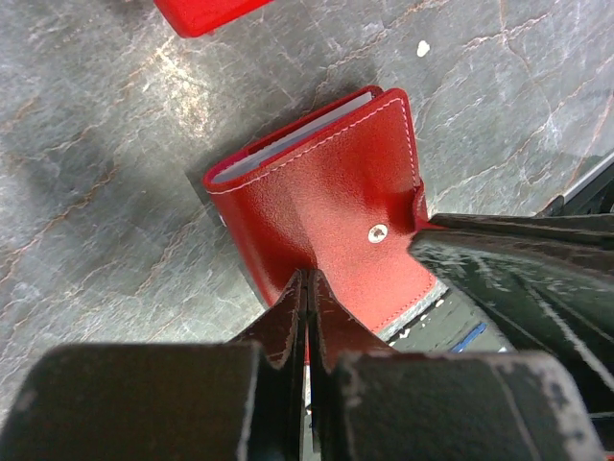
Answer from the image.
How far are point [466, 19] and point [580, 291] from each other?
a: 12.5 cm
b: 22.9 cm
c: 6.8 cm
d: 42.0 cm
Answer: a
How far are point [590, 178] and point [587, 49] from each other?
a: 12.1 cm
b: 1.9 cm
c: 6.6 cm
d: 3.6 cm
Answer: a
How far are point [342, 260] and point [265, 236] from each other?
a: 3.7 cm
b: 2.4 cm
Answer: a
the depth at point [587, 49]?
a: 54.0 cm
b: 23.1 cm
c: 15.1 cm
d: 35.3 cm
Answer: b
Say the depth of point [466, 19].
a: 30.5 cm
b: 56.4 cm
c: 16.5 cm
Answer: c
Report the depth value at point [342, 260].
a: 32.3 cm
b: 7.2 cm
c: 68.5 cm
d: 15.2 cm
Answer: d
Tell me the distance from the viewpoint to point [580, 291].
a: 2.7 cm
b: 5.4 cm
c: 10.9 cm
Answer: c
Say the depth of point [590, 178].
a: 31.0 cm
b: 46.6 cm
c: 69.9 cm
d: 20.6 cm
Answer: a
